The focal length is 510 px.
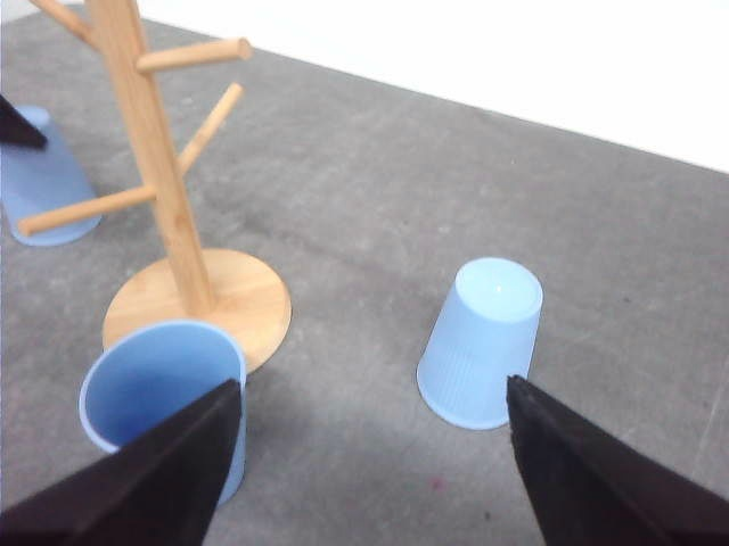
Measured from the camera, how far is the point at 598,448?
8.9 cm

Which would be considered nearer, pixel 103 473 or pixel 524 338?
pixel 103 473

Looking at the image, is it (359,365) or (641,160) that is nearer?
(359,365)

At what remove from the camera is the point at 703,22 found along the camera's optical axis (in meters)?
0.556

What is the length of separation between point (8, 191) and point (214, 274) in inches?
8.15

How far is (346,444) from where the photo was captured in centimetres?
36.8

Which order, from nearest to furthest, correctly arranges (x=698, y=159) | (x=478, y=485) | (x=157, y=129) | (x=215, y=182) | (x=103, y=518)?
(x=103, y=518), (x=157, y=129), (x=478, y=485), (x=215, y=182), (x=698, y=159)

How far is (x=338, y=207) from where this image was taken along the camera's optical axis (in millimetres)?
558

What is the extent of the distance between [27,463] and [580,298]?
45.6cm

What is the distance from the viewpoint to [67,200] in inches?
19.83

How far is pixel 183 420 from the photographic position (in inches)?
3.96

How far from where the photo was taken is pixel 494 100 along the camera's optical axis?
0.717 m

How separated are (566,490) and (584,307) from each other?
40.8cm

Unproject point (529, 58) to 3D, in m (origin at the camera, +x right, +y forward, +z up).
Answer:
(0.198, 0.663, 0.273)

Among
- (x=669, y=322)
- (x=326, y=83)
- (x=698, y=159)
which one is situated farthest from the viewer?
(x=326, y=83)

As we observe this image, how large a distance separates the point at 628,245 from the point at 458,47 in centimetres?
35.2

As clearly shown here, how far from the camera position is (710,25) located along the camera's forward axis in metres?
0.555

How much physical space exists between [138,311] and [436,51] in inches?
20.62

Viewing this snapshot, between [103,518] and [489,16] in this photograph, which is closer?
[103,518]

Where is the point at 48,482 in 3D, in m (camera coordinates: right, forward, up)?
(-0.215, 0.340, -0.140)

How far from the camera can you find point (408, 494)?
1.135ft

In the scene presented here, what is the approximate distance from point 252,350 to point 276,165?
27.4 centimetres

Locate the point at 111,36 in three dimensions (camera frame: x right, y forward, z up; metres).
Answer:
(-0.134, 0.263, 0.119)
